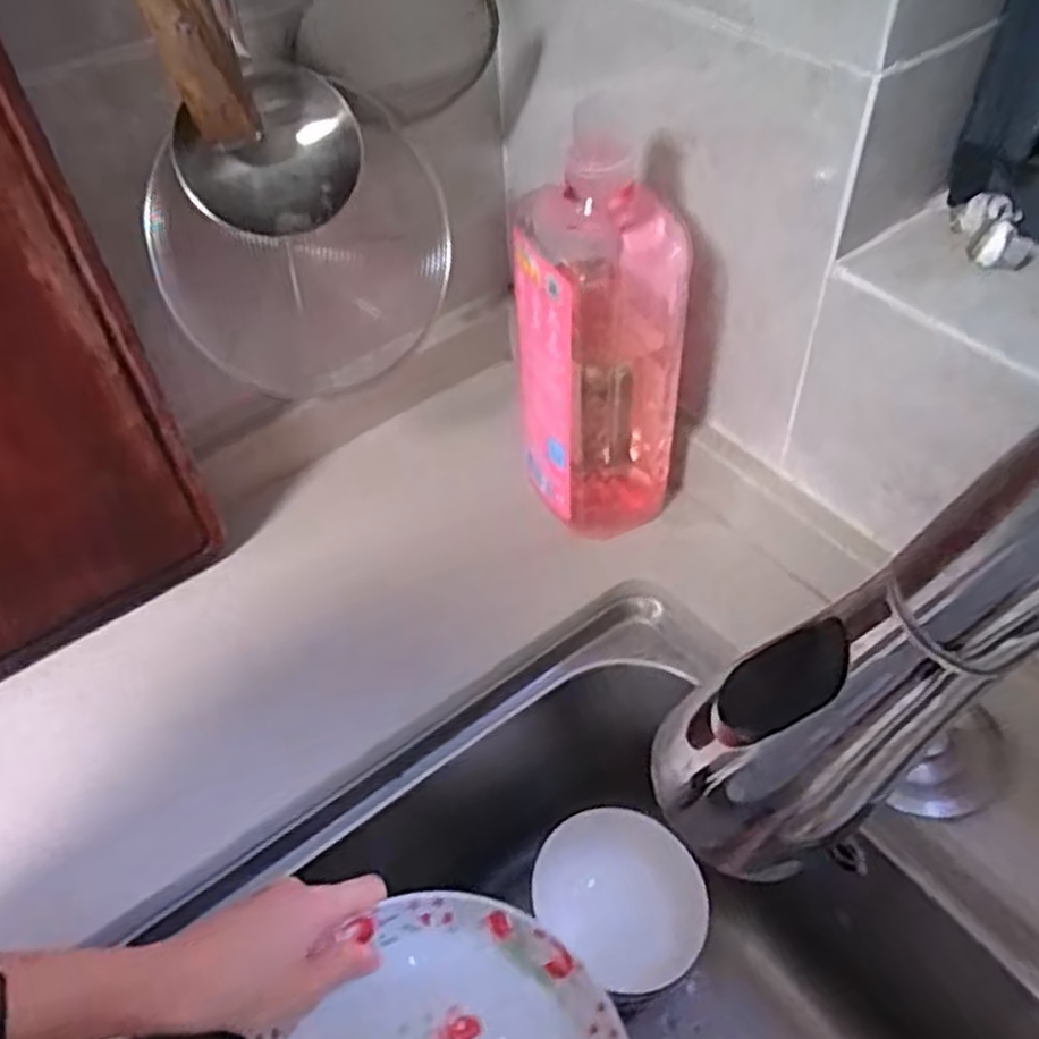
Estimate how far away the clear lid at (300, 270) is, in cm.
57.5
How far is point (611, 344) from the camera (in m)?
0.50
